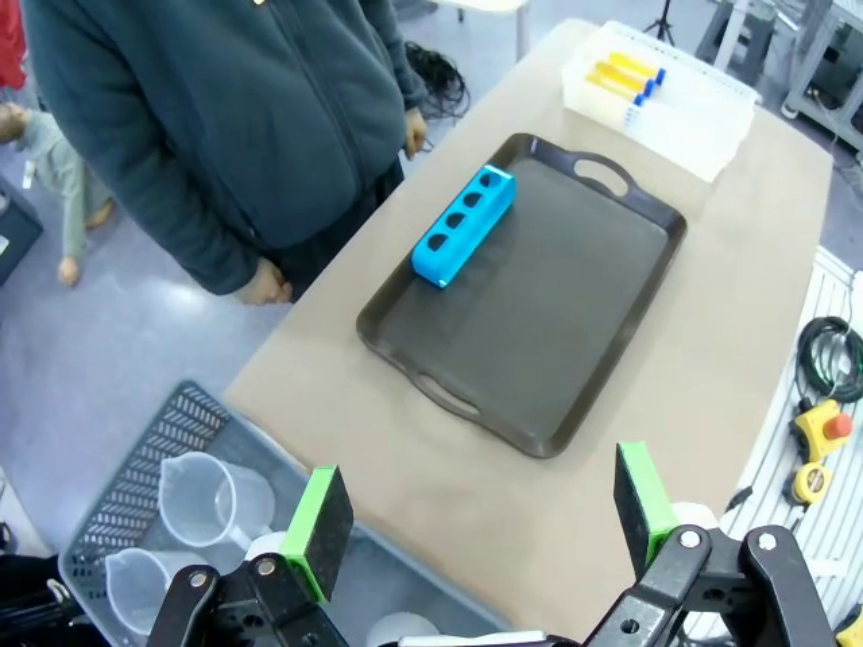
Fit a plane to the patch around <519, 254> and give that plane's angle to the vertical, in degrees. 89°
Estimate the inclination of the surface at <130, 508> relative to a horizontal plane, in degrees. 88°
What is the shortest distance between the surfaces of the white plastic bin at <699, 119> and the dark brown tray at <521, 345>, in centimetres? 5.5 cm
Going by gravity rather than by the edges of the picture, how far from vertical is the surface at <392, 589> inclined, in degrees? 89°
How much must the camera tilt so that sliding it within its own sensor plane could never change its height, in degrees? 23°
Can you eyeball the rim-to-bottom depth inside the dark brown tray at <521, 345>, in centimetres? 2.3 cm
